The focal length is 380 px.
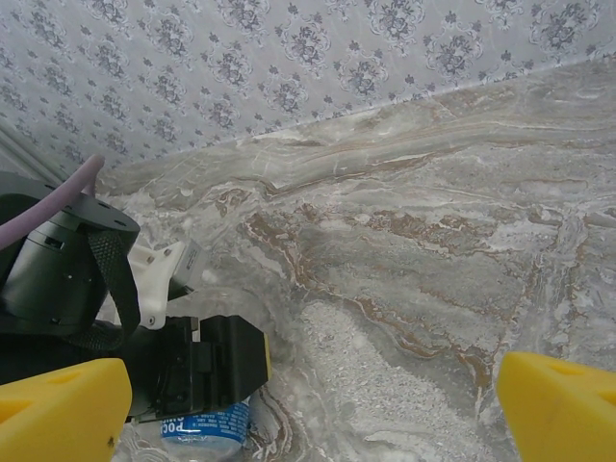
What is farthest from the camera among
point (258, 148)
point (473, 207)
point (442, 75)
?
point (258, 148)

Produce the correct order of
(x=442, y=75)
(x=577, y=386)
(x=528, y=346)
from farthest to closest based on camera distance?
1. (x=442, y=75)
2. (x=528, y=346)
3. (x=577, y=386)

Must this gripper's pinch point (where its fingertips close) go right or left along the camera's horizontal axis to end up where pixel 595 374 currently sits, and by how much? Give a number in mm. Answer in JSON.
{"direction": "right", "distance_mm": 57}

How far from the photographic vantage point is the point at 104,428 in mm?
84

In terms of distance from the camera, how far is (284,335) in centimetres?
34.9

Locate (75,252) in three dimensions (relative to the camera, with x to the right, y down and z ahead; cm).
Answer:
(-10.7, 1.0, 17.1)

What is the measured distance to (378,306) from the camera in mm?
331

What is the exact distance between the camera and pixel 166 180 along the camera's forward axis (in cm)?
60.3

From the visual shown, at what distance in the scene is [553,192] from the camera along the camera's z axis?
1.099 ft

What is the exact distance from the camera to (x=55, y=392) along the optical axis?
7.3 centimetres

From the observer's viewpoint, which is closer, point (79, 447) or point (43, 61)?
point (79, 447)

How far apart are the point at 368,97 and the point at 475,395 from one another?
1.331ft

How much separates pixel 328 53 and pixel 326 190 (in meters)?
0.187

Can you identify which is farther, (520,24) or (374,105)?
(374,105)

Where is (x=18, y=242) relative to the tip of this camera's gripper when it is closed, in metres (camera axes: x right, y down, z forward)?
(-0.126, -0.031, 0.066)

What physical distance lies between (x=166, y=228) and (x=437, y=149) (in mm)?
367

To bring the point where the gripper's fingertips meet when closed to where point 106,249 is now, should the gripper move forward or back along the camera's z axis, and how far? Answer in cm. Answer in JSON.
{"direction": "forward", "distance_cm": 8.4}

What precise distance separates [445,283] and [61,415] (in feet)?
0.981

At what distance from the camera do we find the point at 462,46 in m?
0.454

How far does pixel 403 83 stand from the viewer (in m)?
0.503

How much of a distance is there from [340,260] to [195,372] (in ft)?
0.612

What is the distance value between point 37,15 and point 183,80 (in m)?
0.203

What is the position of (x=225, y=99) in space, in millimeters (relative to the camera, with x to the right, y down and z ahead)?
(-127, -200, 570)

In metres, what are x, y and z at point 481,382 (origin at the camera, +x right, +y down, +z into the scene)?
(0.123, 0.108, 0.265)

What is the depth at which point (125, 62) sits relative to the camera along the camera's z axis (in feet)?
1.784

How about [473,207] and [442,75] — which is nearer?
[473,207]

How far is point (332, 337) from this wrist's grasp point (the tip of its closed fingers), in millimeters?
244
